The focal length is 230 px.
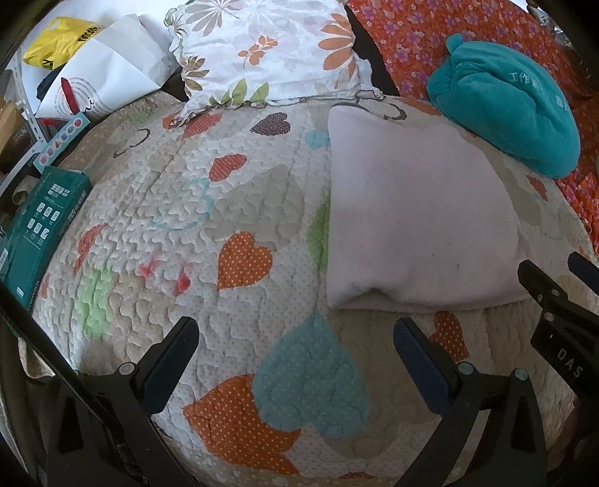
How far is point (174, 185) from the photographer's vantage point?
0.291 meters

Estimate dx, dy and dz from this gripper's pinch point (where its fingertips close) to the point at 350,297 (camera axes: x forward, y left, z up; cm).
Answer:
(1.9, -3.7, 0.4)

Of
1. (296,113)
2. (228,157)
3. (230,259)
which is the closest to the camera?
(230,259)

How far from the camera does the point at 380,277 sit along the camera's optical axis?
0.140m

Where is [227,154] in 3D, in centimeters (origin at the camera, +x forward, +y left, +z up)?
(31.6, 10.4, 14.6)

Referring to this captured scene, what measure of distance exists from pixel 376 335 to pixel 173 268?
7.65 inches

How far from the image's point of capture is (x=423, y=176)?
0.173 meters

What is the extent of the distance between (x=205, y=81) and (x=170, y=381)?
0.531m

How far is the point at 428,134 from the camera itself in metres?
0.207

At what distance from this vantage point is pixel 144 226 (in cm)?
25.1

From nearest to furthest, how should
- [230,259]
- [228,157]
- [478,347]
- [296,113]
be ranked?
[478,347], [230,259], [228,157], [296,113]

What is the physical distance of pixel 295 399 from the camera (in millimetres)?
135

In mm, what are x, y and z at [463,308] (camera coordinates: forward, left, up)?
(146, -135, -46)

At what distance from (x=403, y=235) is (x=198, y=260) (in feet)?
0.598

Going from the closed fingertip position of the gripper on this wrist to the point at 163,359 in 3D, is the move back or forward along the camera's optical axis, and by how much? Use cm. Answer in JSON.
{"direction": "back", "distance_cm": 6.1}

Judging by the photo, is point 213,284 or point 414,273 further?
point 213,284

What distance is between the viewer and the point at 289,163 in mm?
279

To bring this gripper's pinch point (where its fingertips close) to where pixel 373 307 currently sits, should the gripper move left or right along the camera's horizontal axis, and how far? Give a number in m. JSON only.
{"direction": "right", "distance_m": 0.056}

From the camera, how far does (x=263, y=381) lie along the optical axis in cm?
14.4

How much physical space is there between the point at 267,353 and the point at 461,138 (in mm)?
332

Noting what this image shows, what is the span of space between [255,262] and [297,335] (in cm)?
7.7

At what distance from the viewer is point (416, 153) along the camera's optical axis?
0.608 feet

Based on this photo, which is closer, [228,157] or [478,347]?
[478,347]

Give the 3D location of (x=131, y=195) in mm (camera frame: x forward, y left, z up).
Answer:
(284, 256, 86)

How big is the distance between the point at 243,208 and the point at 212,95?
12.85 inches

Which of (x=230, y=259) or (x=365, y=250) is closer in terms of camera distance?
(x=365, y=250)

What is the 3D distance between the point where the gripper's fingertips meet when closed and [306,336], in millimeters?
40
